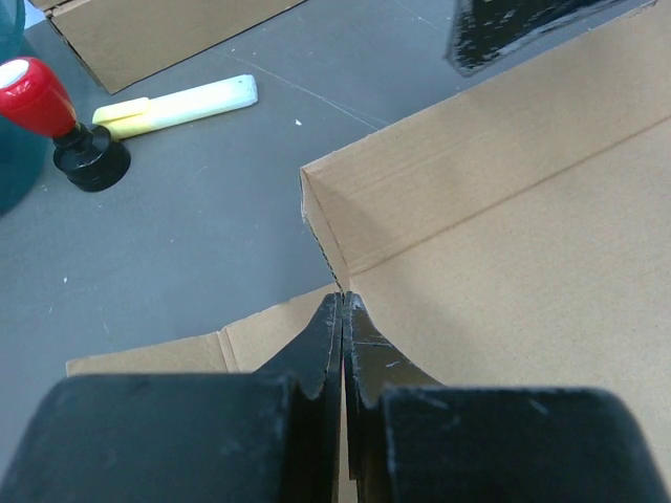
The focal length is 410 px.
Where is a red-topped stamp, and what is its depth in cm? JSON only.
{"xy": [64, 115], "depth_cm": 23.1}
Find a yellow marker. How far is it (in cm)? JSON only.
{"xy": [178, 105], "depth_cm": 27.6}
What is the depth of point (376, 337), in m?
0.102
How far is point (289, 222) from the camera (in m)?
0.226
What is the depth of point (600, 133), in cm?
20.0
